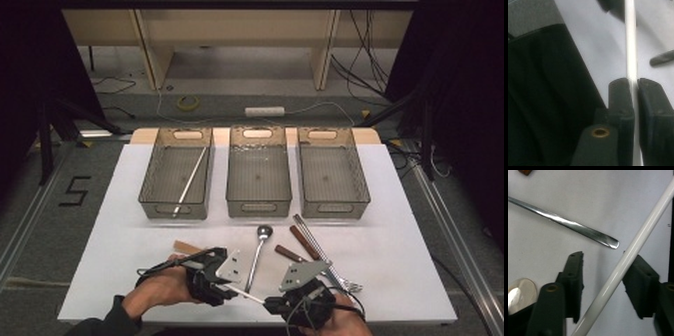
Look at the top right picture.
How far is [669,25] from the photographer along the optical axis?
18.9 cm

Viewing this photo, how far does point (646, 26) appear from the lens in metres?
0.195

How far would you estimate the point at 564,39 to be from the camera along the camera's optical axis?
312 mm

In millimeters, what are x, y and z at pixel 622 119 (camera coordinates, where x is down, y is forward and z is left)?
(11, 69, -10)

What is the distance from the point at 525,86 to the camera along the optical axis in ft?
0.902

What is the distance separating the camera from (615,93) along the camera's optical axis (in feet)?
0.276

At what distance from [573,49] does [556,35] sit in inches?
1.80

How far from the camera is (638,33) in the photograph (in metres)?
0.194

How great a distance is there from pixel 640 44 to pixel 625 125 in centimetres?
13.2

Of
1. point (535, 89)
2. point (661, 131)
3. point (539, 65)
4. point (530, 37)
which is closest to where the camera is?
point (661, 131)

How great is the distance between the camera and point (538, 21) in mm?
1123

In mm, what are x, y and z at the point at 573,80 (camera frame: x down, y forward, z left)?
(-3, 272, 21)

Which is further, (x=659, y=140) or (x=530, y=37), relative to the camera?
(x=530, y=37)

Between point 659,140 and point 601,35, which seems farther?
point 601,35

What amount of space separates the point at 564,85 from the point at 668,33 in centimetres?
13.6

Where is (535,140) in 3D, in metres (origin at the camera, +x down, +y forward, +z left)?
(0.057, 0.228, 0.055)

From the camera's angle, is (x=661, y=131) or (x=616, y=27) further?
(x=616, y=27)

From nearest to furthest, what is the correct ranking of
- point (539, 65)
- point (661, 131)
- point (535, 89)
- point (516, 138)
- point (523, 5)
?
1. point (661, 131)
2. point (516, 138)
3. point (535, 89)
4. point (539, 65)
5. point (523, 5)

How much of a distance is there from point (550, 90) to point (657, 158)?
0.208 metres

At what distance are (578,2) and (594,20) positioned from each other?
31 mm

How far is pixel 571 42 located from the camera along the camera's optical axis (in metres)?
0.304

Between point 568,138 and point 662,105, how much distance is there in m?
0.172

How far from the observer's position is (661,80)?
0.170 m
